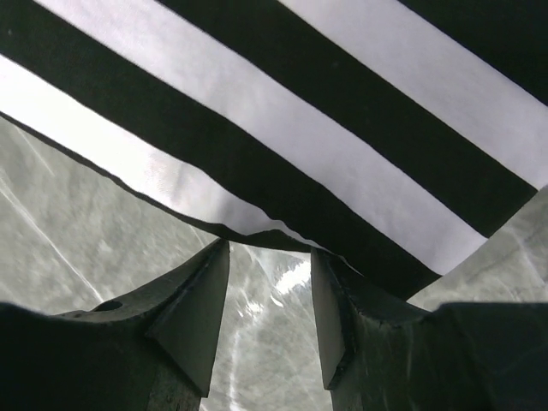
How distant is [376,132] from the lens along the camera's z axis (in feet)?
0.36

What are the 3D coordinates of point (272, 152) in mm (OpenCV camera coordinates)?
(-3, -18, 116)

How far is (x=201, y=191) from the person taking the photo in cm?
12.5

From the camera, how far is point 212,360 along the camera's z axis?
0.12m

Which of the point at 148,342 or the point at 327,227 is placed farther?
the point at 327,227

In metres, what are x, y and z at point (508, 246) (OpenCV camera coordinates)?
(0.090, 0.017, 0.132)

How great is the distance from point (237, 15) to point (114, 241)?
0.14m

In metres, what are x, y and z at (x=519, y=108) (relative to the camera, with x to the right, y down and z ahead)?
(0.071, -0.028, 0.099)

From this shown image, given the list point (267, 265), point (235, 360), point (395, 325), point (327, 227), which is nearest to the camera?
point (395, 325)

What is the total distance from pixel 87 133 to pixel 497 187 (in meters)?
0.14

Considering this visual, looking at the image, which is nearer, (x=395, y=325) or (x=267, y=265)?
(x=395, y=325)

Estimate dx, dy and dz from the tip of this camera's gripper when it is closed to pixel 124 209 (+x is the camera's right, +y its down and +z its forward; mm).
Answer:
(-75, -16, 24)

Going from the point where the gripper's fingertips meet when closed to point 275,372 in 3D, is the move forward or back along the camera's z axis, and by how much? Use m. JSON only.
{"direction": "forward", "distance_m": 0.054}

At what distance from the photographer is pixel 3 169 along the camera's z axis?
0.597 feet

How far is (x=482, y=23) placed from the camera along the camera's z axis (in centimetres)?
9.4

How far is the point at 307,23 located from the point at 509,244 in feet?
0.37

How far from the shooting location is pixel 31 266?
0.22m

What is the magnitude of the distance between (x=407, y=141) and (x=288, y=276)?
3.52 inches

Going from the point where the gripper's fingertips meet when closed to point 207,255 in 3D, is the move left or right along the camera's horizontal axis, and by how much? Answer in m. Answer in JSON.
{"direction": "left", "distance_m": 0.021}

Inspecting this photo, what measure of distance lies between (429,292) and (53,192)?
19.8cm

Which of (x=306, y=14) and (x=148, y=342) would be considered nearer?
(x=148, y=342)

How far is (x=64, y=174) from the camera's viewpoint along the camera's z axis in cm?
17.3

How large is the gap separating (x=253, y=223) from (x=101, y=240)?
110 millimetres

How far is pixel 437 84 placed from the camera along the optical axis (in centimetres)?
10.1

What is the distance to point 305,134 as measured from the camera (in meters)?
0.11

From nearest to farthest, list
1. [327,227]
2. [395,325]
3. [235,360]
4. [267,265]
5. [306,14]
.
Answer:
[395,325] < [306,14] < [327,227] < [267,265] < [235,360]

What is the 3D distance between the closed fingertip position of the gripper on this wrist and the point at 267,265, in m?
0.02
